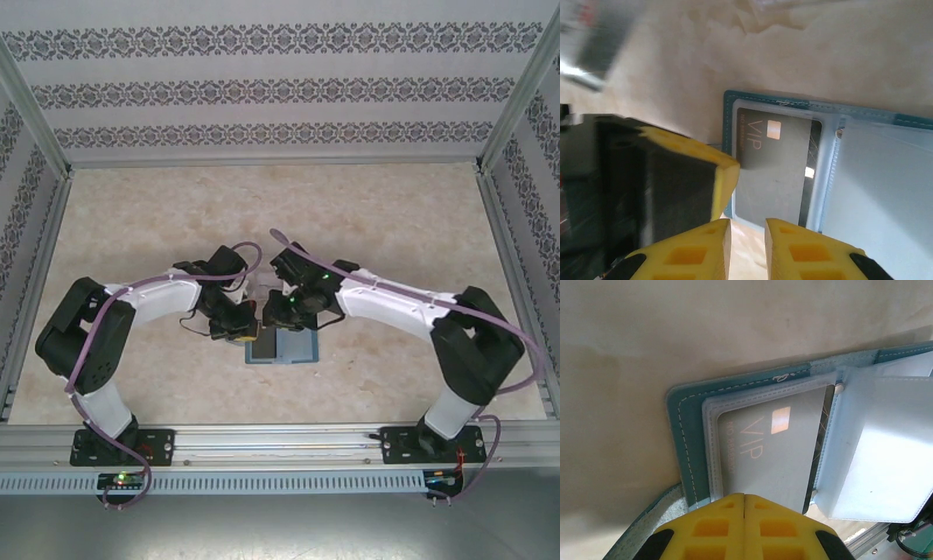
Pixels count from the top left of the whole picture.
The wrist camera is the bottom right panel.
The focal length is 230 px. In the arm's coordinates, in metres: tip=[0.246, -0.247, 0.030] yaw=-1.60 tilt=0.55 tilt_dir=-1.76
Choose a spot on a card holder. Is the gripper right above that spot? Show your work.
Card holder: pixel (685, 437)
Spot straight below the gripper: (735, 493)
Error right in the image ≈ -0.017 m
Error up in the image ≈ 0.033 m
Image right, in the arm's axes = (cos(yaw), sin(yaw)) = (cos(-1.60), sin(-1.60)) = (-0.029, -1.000)
Image up, in the arm's axes = (-sin(yaw), cos(yaw)) = (1.000, -0.029)
Move = error right × image right + error up × image up = -0.017 × (-0.029, -1.000) + 0.033 × (1.000, -0.029) = (0.033, 0.016) m
Goal = tip + move = (0.246, -0.247) + (0.033, 0.016) = (0.279, -0.231) m
Length of the move = √(0.033² + 0.016²) = 0.037 m
Lined up (within 0.02 m)? 0.037 ≥ 0.02, so no
